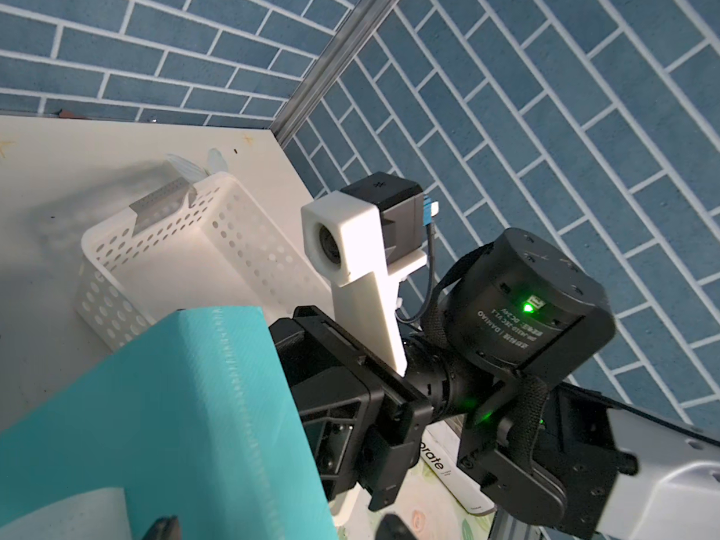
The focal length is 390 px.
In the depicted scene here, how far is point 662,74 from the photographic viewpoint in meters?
0.562

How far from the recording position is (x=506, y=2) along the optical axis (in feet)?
2.003

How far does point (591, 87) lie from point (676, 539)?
506 millimetres

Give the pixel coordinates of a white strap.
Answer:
(33, 529)

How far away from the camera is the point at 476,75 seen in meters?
0.639

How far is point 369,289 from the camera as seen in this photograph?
184 mm

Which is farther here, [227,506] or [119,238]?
[119,238]

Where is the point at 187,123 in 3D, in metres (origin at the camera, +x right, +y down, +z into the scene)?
(-0.272, -0.212, 0.580)

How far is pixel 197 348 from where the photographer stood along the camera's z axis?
0.404ft

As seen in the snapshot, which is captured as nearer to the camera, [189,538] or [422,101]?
[189,538]

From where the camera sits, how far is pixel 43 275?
0.968 ft

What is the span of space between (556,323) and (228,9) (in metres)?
0.487

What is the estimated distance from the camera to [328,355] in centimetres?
19.6

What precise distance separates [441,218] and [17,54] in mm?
595

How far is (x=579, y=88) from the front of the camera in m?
0.595

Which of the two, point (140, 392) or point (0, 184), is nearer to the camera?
point (140, 392)

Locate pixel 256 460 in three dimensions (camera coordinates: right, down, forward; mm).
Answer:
(-32, 55, 113)

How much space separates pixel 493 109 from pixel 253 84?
14.26 inches
